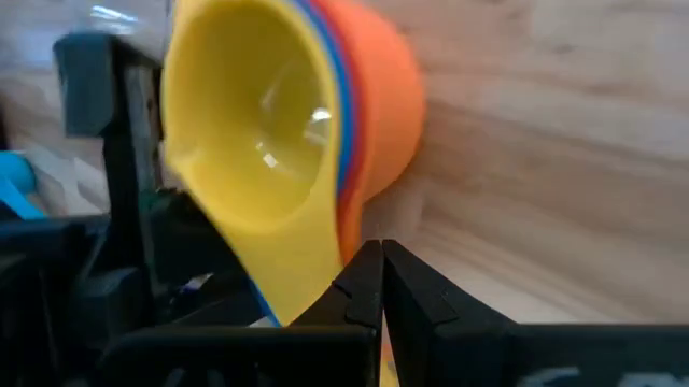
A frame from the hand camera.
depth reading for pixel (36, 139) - 40.4 cm
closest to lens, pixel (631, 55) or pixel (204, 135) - pixel (631, 55)
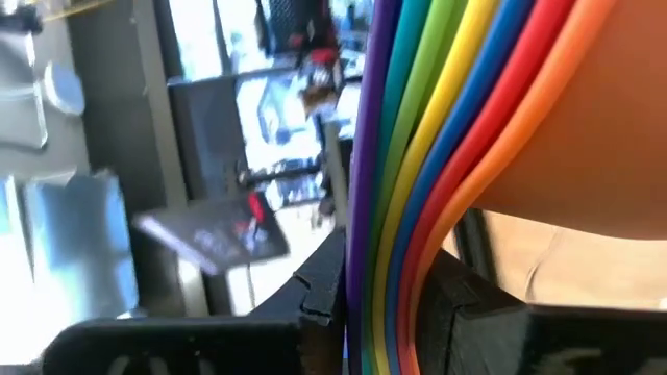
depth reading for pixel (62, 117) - 302.1 cm
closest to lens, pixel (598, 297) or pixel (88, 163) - pixel (598, 297)
